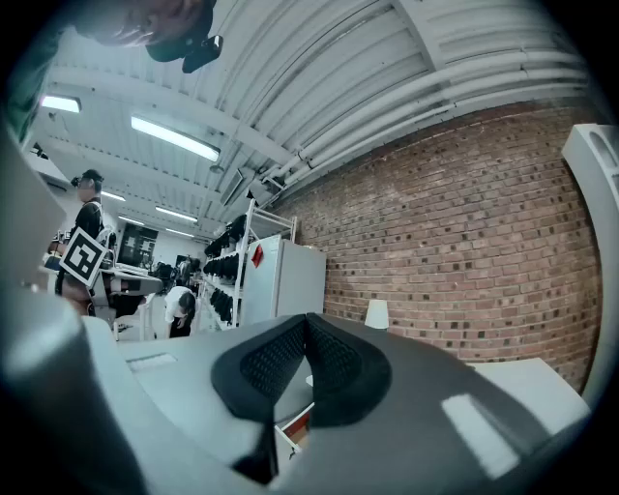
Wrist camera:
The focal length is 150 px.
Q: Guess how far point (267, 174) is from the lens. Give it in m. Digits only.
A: 1.94
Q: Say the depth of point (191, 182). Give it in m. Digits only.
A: 2.45
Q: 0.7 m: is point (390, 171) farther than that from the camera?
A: Yes.
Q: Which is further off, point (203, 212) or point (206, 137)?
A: point (203, 212)
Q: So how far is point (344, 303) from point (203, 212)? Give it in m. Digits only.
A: 4.32
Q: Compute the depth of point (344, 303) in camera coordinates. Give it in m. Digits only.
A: 1.15
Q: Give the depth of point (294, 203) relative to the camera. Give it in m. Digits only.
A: 2.06
